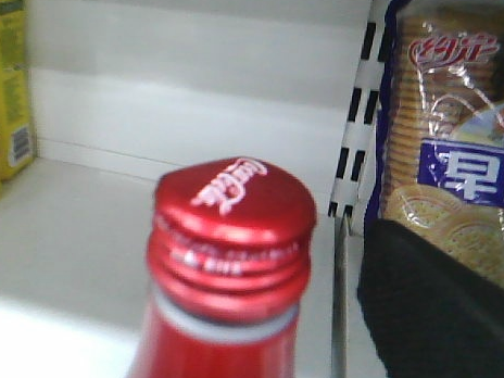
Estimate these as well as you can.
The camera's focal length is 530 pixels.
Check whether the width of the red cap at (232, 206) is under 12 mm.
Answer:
no
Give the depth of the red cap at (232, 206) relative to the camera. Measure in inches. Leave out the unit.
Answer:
3.4
